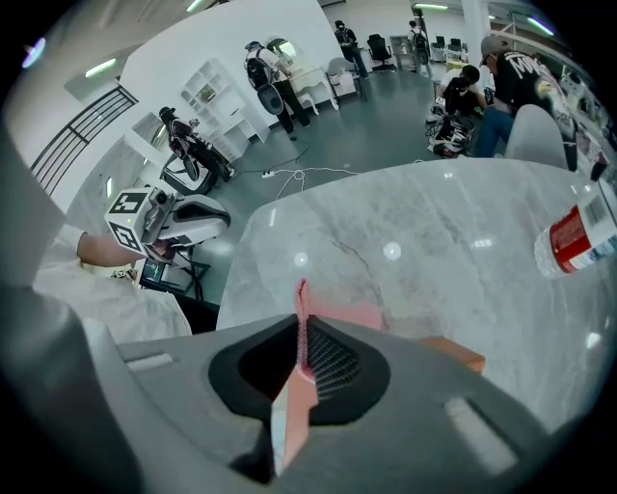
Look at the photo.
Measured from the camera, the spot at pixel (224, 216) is 0.19 m away.
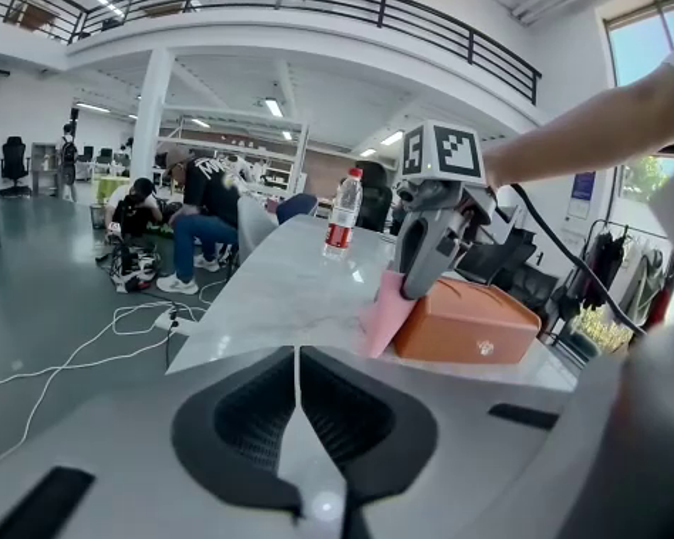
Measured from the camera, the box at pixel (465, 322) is 0.26 m away.
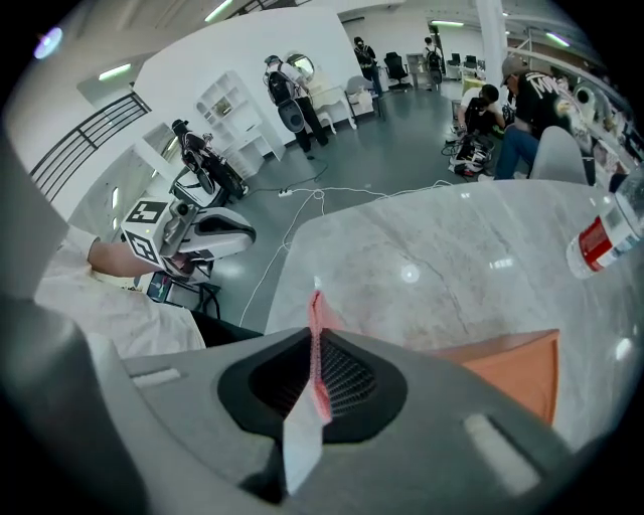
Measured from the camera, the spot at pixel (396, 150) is 1.43 m away.
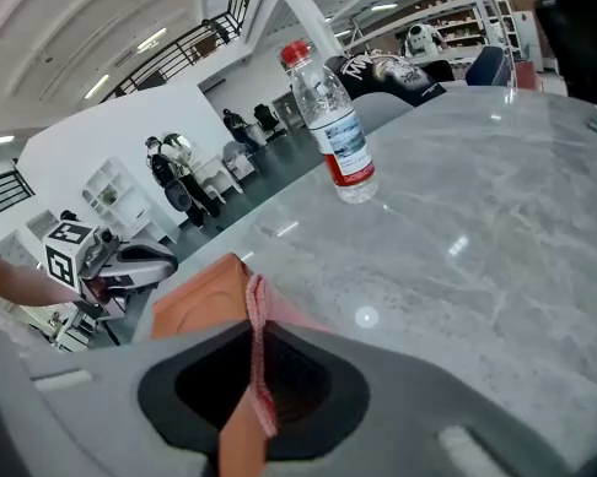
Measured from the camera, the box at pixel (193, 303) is 0.17 m away.
